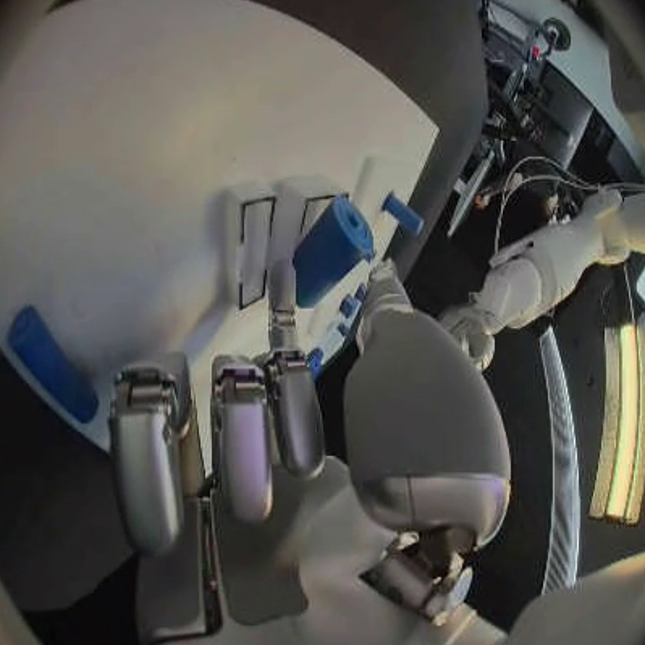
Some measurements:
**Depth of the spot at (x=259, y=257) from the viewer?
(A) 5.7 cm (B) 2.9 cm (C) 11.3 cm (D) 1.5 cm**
(C) 11.3 cm

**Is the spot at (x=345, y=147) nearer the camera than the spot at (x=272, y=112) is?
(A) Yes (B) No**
(B) No

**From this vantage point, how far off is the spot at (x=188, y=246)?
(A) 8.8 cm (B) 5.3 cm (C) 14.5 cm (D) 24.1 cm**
(A) 8.8 cm

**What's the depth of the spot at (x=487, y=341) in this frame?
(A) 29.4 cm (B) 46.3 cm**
(A) 29.4 cm

